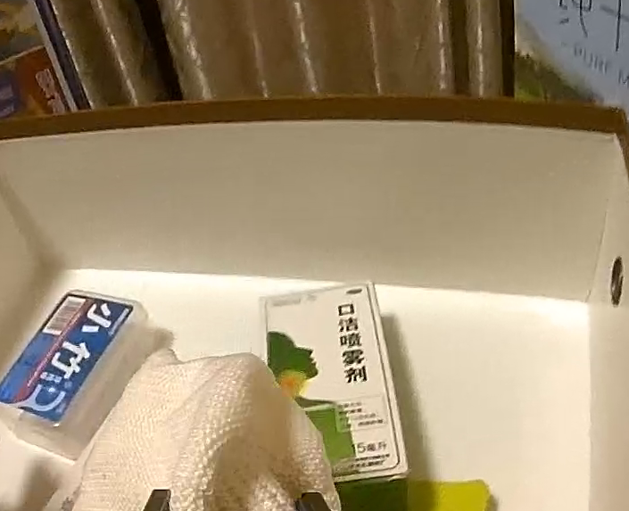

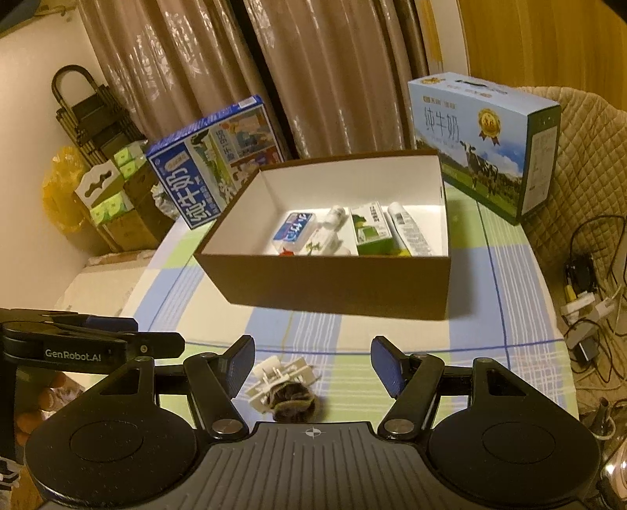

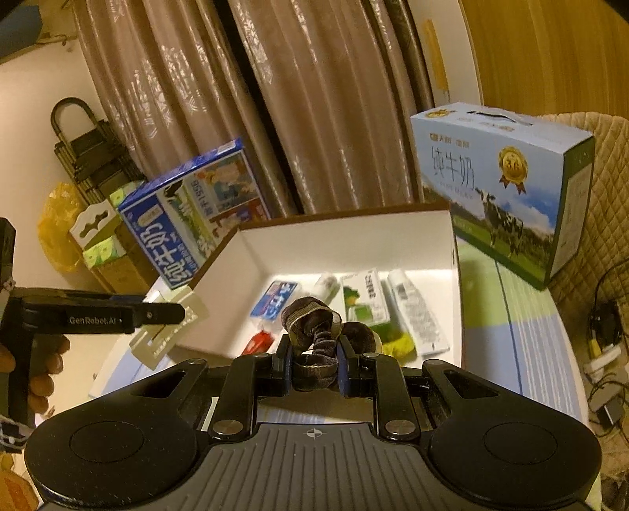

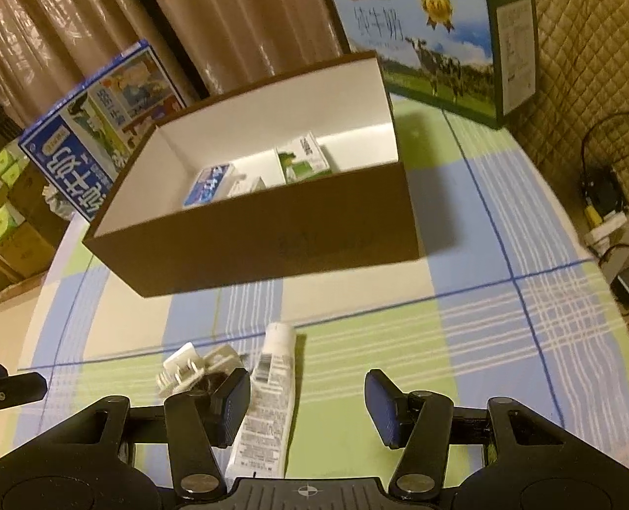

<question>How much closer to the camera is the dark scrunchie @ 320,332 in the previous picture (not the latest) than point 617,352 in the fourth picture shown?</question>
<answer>3.4in.</answer>
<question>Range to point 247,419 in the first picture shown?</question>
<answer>5.2in.</answer>
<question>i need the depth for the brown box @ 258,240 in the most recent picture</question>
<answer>13.2in.</answer>
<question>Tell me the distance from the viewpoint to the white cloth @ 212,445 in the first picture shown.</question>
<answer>4.8in.</answer>
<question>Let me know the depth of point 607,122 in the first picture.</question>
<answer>10.3in.</answer>
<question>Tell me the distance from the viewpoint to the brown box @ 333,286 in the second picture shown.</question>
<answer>14.1in.</answer>
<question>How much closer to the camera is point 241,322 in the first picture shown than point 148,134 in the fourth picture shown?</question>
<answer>5.2in.</answer>
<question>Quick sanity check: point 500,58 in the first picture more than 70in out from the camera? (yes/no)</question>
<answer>No.</answer>
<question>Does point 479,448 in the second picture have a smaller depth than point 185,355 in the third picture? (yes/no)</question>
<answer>Yes.</answer>
